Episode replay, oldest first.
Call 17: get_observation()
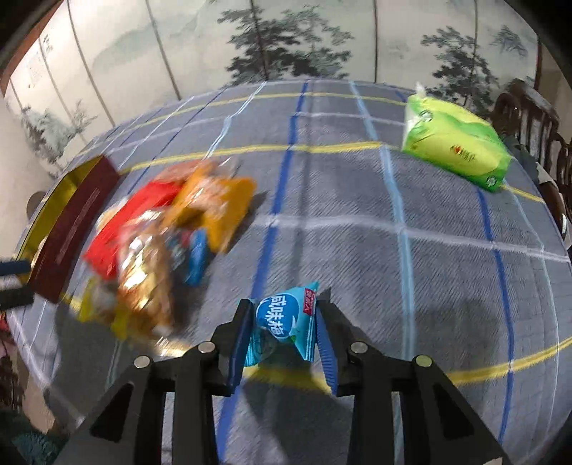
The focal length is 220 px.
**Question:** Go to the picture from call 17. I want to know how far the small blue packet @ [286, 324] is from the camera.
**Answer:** 9.8 cm

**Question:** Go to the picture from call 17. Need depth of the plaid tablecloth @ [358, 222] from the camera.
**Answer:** 16.0 cm

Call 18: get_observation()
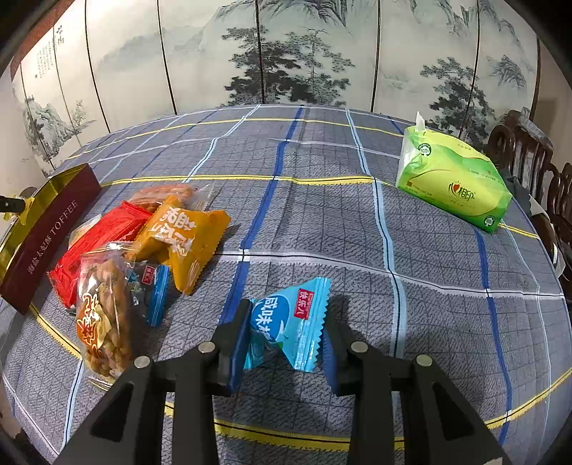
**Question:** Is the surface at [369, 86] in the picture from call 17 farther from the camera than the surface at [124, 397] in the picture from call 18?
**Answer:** Yes

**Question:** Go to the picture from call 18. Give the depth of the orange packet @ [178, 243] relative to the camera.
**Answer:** 12.9 cm

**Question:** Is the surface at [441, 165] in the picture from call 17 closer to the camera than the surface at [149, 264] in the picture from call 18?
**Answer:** No

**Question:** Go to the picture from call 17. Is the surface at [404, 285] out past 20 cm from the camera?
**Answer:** No

